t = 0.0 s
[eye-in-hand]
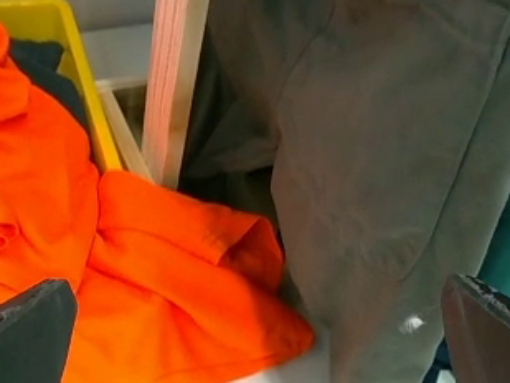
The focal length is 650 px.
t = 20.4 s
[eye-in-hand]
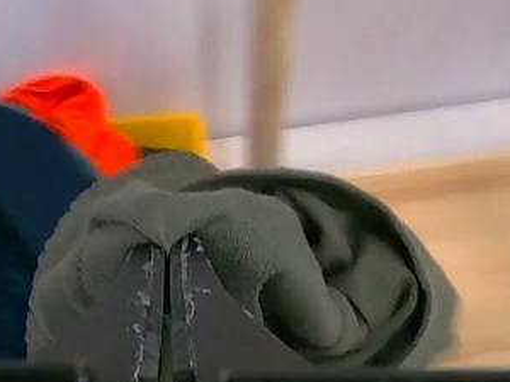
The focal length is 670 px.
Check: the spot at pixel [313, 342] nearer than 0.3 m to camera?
yes
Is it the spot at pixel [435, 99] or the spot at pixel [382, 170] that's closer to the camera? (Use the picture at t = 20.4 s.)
spot at pixel [382, 170]
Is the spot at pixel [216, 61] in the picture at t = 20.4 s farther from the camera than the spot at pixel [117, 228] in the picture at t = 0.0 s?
yes
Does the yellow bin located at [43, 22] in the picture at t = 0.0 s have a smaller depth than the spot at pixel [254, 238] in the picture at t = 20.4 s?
no
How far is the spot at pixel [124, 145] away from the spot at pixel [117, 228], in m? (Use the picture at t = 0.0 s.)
0.096
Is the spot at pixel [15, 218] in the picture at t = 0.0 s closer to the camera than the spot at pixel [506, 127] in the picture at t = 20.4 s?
yes
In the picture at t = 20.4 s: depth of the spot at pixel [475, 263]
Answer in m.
0.697
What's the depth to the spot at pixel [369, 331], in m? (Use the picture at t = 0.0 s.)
0.367
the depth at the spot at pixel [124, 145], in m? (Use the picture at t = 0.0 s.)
0.563
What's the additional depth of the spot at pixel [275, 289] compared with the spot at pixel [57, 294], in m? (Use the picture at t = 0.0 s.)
0.385
